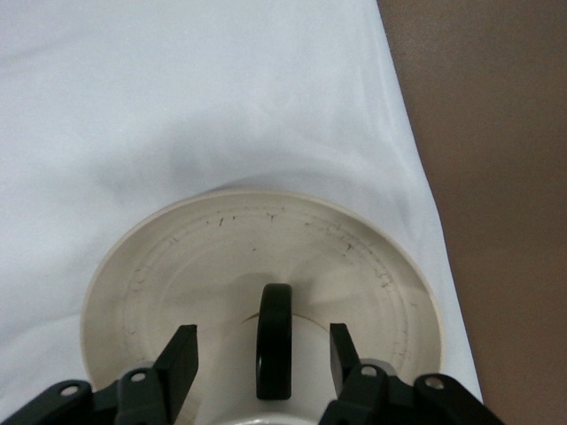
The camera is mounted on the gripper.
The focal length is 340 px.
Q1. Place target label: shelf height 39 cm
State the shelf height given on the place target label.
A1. 39 cm

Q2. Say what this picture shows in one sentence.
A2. A robot gripper's black fingers reach over a worn off-white plate with a pale object and a dark upright rounded piece in front of it, on a white cloth.

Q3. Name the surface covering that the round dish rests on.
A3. A white cloth

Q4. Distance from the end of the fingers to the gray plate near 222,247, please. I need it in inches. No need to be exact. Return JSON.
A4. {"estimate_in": 3}

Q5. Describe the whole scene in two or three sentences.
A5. A round, off-white plate with dark scuff marks lies on a white cloth, with a plain brown surface visible to the right. Black gripper parts come in from the bottom edge on both sides. Between them are a pale object and a dark, upright, rounded piece in front of the plate.

